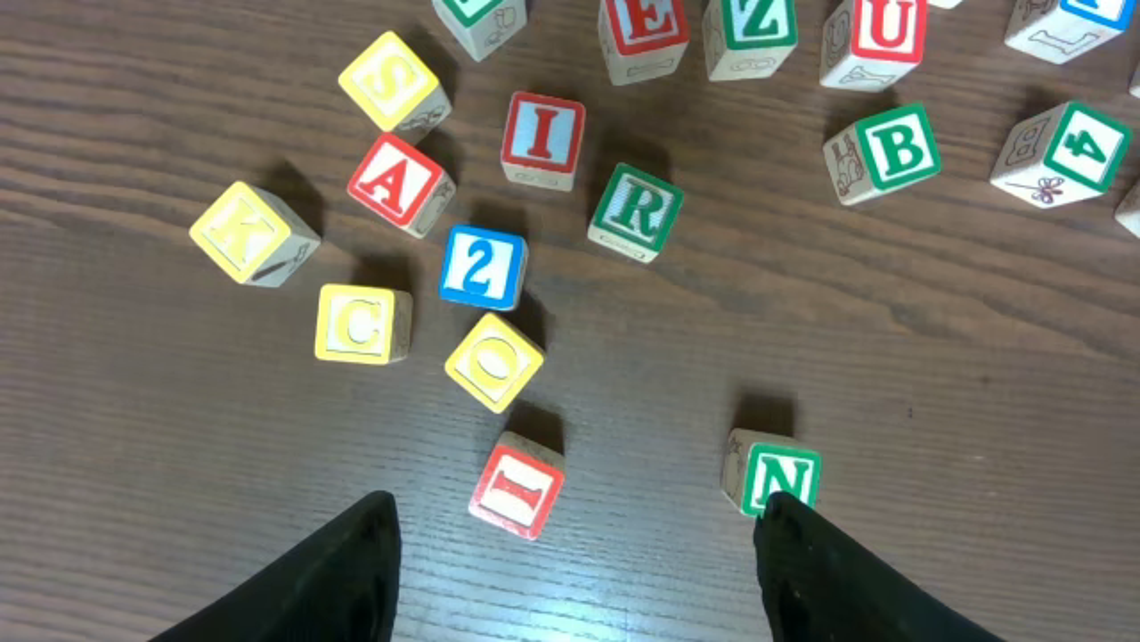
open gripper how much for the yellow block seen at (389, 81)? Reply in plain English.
About 1 inch.

